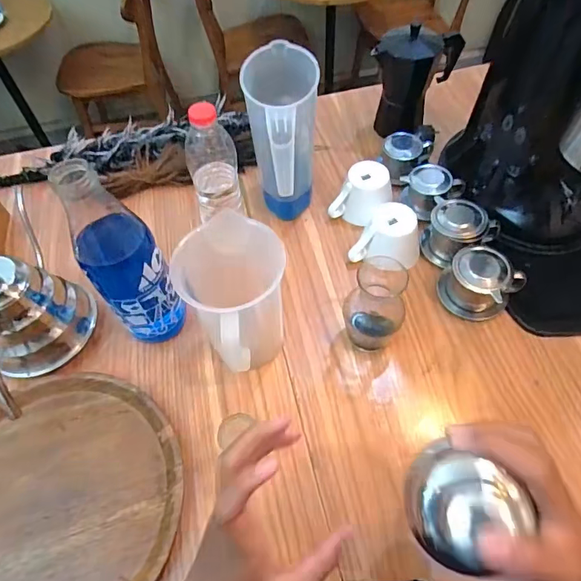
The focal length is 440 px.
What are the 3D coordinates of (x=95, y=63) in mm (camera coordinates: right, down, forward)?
(-811, -944, 1821)

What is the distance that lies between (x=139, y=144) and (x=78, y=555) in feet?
1.97

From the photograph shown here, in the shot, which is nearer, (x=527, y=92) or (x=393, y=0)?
(x=527, y=92)

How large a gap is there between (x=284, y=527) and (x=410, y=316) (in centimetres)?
30.4

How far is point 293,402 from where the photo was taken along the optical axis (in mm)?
538

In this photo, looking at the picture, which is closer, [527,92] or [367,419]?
[367,419]

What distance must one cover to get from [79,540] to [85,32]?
1999 millimetres

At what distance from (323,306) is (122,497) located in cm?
33.3

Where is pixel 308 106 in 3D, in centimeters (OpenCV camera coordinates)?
(2.4, -23.9, 57.0)

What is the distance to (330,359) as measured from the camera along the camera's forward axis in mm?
565

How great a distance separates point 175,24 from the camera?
79.66 inches

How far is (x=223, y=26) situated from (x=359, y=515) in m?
2.18

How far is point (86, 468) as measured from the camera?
504 millimetres

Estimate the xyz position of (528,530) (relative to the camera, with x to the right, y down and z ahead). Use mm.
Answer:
(137, 138, 252)

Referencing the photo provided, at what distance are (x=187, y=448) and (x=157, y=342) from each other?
15.0 cm

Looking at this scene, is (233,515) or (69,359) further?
(69,359)

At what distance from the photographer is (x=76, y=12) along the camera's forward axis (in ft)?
5.79

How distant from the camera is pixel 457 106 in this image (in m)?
0.82

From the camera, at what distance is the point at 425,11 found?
2.24 m

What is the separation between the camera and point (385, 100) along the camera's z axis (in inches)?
29.27

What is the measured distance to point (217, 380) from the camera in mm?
556

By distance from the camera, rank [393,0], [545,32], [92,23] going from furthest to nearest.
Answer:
1. [393,0]
2. [92,23]
3. [545,32]

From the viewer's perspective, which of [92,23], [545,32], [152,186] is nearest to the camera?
[545,32]
